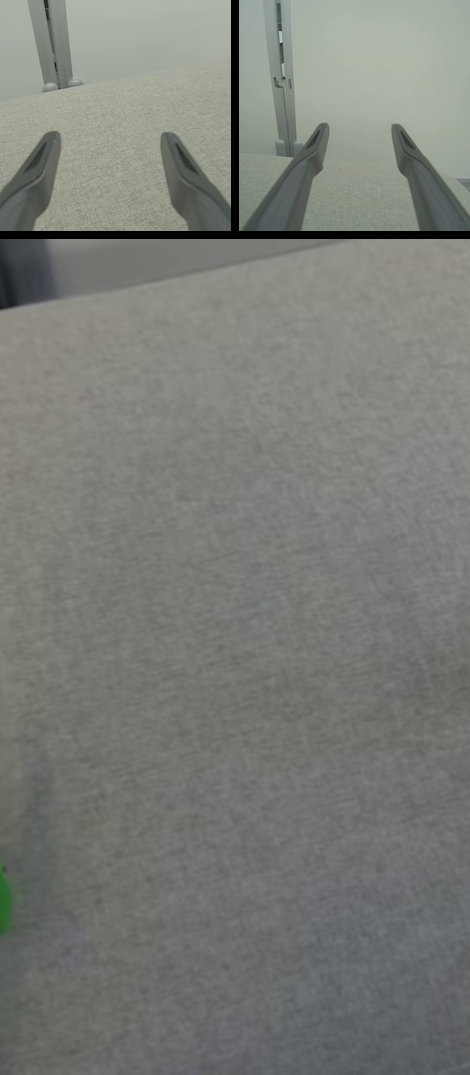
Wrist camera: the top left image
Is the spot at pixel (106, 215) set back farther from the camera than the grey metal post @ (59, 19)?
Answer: No.
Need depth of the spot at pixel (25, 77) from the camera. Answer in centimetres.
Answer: 58.2 centimetres.
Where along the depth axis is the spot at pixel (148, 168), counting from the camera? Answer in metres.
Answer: 0.200 metres.
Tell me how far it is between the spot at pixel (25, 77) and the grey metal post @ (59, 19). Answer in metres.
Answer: 0.155 metres.
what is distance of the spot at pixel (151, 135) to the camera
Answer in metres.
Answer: 0.236 metres.
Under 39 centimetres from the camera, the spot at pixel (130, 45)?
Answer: No.
